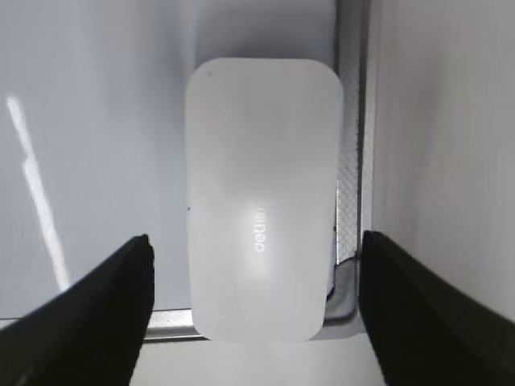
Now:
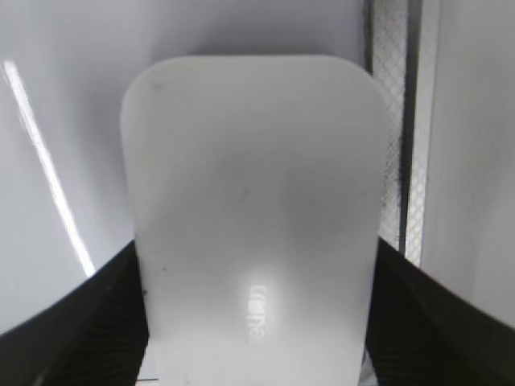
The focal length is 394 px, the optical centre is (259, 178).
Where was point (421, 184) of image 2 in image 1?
[370, 151]
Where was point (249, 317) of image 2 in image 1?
[255, 225]
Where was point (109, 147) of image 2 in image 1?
[166, 121]
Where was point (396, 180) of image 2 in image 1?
[355, 150]
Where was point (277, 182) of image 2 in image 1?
[279, 133]
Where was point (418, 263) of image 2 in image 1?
[370, 212]
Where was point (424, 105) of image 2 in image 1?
[371, 100]
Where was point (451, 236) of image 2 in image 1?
[394, 197]
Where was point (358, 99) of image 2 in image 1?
[327, 85]
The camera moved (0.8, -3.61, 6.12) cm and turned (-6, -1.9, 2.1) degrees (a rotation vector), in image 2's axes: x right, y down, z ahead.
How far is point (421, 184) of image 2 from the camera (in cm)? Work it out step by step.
In image 1: (370, 151)
Lens distortion: small
With the camera's turn undone = (370, 151) rotated by (6, 1.9, -2.1) degrees = (384, 104)
Disparity in y = 104 - 184 = -80 px
Pixels from centre = 104 - 178 = -74 px
Depth = (focal length · move down - pixels from centre · move ahead) / disparity = (394 · (-3.61) - (-74) · 6.12) / (-80) = (-1422.34 - (-452.88)) / (-80) = -969.46 / (-80) = 12.1 cm
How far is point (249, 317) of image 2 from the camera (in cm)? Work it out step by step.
In image 1: (255, 225)
Lens distortion: small
With the camera's turn undone = (255, 225) rotated by (6, 1.9, -2.1) degrees = (269, 183)
Disparity in y = 183 - 317 = -134 px
Pixels from centre = 183 - 178 = 5 px
Depth = (focal length · move down - pixels from centre · move ahead) / disparity = (394 · (-3.61) - 5 · 6.12) / (-134) = (-1422.34 - 30.6) / (-134) = -1452.94 / (-134) = 10.8 cm
